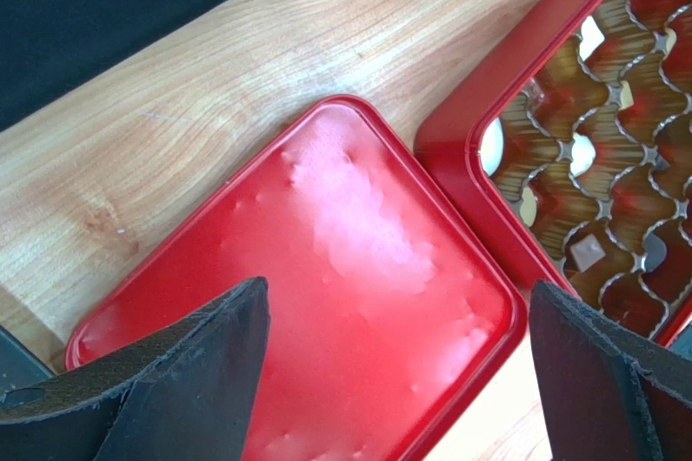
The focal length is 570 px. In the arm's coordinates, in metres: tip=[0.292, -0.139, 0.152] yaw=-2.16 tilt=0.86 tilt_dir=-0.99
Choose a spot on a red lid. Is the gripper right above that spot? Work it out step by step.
Red lid: at (333, 221)
Going straight down, the gripper lands at: (279, 234)
Error right in the picture: about 0.029 m
Error up in the picture: about 0.006 m
Picture right, in the arm's axes = (cos(yaw), sin(yaw)) = (cos(-2.16), sin(-2.16)) = (-0.556, -0.831)
Picture up, in the arm's axes = (-sin(yaw), cos(yaw)) = (0.831, -0.556)
Move = error right * picture right + error up * picture up = 0.029 * (-0.556, -0.831) + 0.006 * (0.831, -0.556) = (-0.011, -0.027) m
New position = tip + move = (0.292, -0.139) + (-0.011, -0.027) = (0.281, -0.166) m
Length of the move = sqrt((-0.011)^2 + (-0.027)^2) = 0.029 m
Lined up (within 0.02 m)? 0.029 >= 0.02, so no
